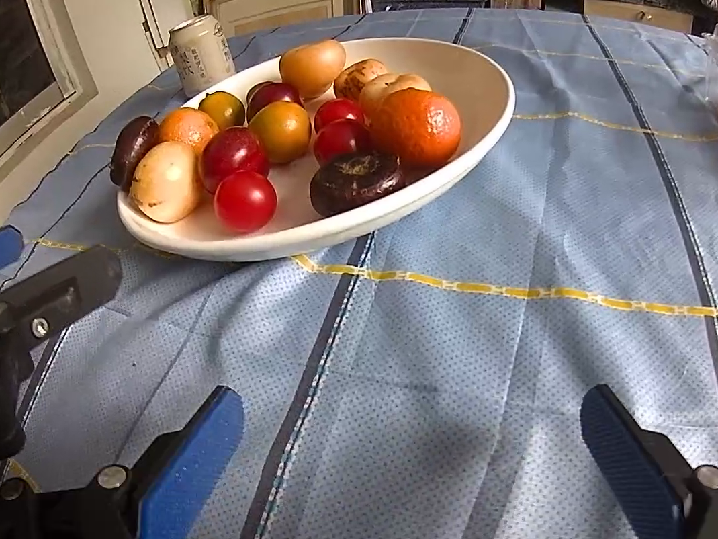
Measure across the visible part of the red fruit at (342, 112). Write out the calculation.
Actual size ~ 2.8 cm
Endpoints: (314, 117), (361, 109)
Size in pixels = sqrt((361 - 314)**2 + (117 - 109)**2) = 48 px
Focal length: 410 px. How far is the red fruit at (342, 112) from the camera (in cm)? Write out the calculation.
Distance from the camera = focal length * actual size / size in pixels = 410 * 2.8 / 48 = 23.9 cm
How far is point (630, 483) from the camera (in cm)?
7.7
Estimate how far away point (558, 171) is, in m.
0.22
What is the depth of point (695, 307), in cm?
14.8
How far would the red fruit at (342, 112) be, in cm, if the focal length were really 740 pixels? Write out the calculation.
Distance from the camera = focal length * actual size / size in pixels = 740 * 2.8 / 48 = 43.2 cm
